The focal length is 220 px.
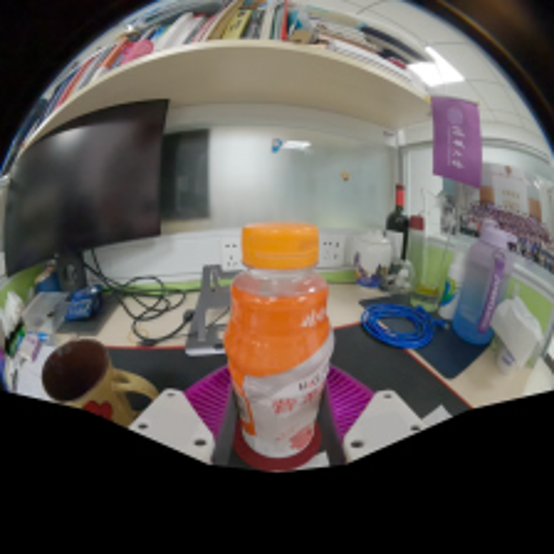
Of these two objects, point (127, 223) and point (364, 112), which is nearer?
point (127, 223)

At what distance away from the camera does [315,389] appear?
0.322 ft

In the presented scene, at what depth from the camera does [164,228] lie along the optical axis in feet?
1.532

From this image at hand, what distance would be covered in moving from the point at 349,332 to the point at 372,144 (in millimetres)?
544

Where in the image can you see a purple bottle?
(483, 285)

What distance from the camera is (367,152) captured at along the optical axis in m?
0.523

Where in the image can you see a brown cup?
(77, 374)

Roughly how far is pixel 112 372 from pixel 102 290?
1.610 feet

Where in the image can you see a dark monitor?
(87, 186)

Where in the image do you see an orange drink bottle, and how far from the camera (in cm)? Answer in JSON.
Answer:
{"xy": [280, 347], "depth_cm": 8.8}

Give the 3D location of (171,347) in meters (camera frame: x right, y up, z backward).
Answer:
(-0.169, -0.114, -0.301)

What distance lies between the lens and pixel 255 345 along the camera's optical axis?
89 mm

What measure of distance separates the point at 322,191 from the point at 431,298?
384 millimetres

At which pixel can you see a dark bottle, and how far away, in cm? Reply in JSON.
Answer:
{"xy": [396, 228], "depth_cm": 52.6}

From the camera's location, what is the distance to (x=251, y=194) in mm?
496

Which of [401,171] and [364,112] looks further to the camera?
[401,171]

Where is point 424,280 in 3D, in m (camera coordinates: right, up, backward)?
(0.348, -0.012, -0.431)

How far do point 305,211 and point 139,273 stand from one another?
1.507ft

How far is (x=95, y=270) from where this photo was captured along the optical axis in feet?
1.363

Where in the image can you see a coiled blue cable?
(396,322)

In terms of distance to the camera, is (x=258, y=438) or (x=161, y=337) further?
(x=161, y=337)

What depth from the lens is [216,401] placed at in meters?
0.095

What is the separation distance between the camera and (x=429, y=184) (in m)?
0.475
